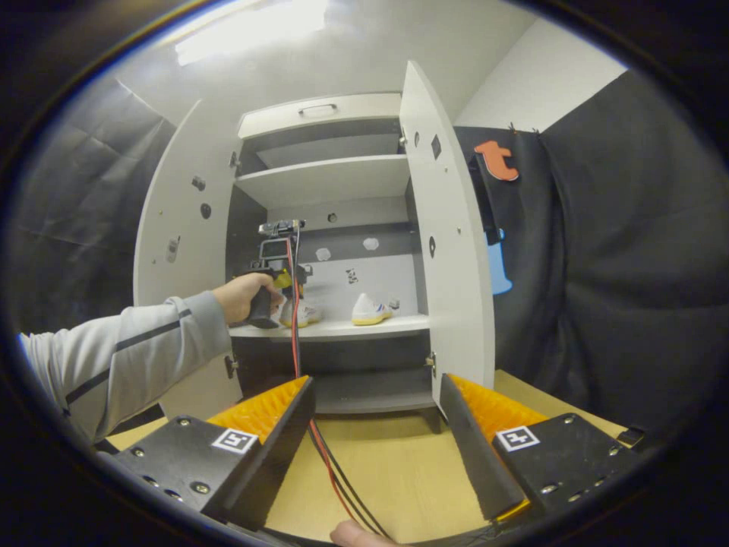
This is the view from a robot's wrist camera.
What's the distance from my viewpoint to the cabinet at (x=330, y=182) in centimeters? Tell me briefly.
Somewhere near 67.5 cm.
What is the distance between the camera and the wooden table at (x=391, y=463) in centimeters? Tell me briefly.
Maybe 33.7 cm.
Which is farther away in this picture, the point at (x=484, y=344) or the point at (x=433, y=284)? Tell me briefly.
The point at (x=433, y=284) is the more distant one.
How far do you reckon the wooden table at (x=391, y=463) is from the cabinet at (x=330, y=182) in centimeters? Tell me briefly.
About 81.7 cm.
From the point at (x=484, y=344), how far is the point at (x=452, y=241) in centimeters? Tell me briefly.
They're about 16.2 cm apart.
